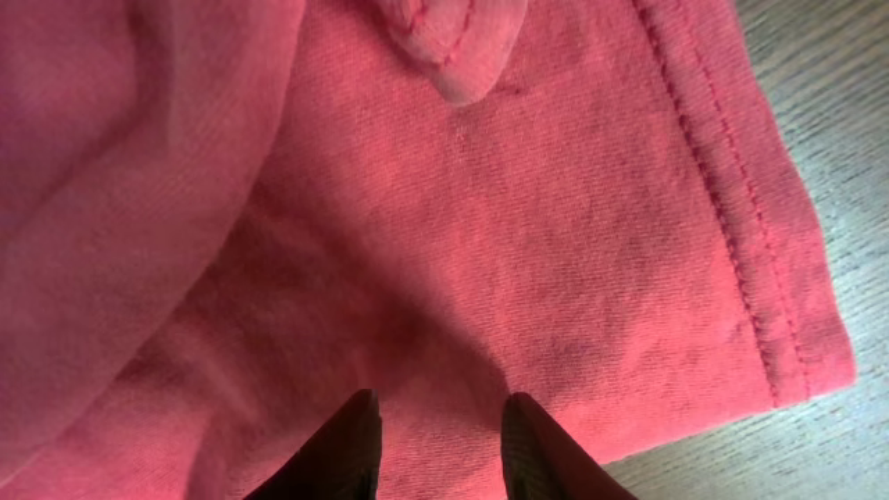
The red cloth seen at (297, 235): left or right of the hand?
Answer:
left
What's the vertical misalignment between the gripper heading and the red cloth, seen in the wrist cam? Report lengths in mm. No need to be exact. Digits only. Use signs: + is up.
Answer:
37
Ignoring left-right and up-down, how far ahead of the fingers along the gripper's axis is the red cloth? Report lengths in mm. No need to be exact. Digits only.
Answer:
10
